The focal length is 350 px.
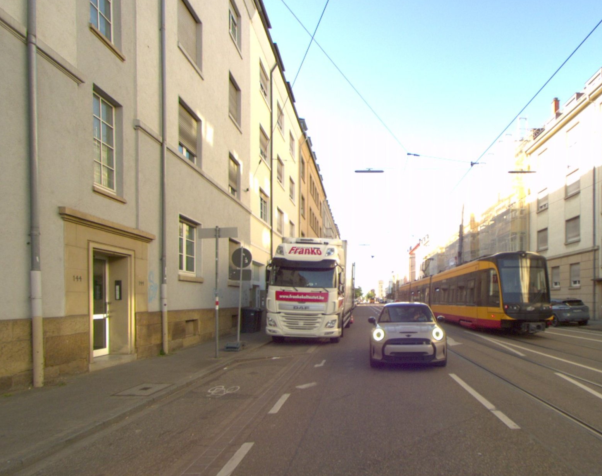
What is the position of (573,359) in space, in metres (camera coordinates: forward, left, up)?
(7.59, -7.12, -3.07)

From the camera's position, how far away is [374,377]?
7.01 meters

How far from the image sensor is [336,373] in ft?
24.7

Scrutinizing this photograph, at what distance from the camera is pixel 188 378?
7429 mm

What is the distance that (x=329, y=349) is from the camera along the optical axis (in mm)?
11523

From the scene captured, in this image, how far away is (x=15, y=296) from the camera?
636 cm

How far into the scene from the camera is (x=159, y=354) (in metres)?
9.65

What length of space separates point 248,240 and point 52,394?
36.6 feet

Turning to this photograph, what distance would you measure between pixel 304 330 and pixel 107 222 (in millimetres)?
5869

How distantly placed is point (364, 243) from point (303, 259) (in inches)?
1445

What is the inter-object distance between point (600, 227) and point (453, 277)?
10454mm

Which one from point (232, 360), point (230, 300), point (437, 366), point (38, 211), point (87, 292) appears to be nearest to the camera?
point (437, 366)

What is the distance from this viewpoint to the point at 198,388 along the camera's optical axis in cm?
685

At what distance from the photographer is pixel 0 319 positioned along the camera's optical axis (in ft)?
20.0

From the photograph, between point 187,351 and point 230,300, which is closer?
point 187,351

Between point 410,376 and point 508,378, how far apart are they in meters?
1.98

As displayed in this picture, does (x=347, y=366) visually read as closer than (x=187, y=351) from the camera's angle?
Yes

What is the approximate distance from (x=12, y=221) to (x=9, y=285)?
95 cm

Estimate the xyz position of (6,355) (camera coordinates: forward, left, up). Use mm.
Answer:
(6008, 4166, -1787)

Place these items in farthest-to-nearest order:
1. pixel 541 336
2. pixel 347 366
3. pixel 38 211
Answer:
pixel 541 336 > pixel 347 366 > pixel 38 211

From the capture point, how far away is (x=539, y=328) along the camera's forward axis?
33.3ft

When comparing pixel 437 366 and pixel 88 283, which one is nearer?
pixel 437 366

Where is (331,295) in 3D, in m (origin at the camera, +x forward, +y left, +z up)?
(11.38, -1.04, -1.88)
